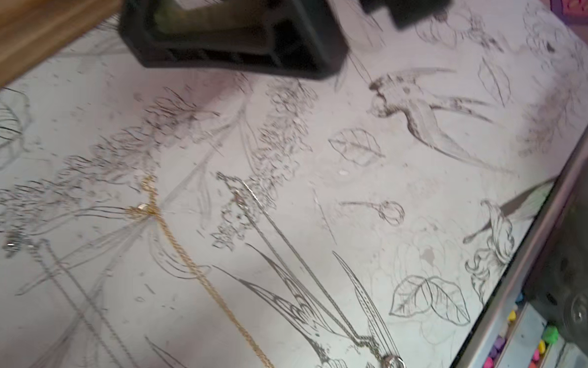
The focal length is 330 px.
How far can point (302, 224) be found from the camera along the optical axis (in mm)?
245

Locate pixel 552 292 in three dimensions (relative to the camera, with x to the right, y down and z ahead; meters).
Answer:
(0.208, 0.082, 0.255)

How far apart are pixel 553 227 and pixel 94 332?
369 millimetres

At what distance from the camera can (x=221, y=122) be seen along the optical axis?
264mm

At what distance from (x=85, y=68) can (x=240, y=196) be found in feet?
0.474

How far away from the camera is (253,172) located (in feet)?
0.830

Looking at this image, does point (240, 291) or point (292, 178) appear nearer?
point (240, 291)

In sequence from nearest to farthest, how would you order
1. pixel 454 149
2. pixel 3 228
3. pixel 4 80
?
1. pixel 3 228
2. pixel 4 80
3. pixel 454 149

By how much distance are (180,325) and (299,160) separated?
138 mm

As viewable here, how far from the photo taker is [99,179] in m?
0.226

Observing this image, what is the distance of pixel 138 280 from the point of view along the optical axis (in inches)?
8.14

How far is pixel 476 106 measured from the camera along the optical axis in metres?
0.337

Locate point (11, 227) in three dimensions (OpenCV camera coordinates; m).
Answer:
(-0.167, 0.025, 0.204)

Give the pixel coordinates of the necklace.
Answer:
(229,314)

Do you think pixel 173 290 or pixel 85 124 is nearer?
pixel 173 290

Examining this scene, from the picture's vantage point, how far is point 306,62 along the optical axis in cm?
9.2

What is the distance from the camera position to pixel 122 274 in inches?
8.12

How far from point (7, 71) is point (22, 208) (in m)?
0.089
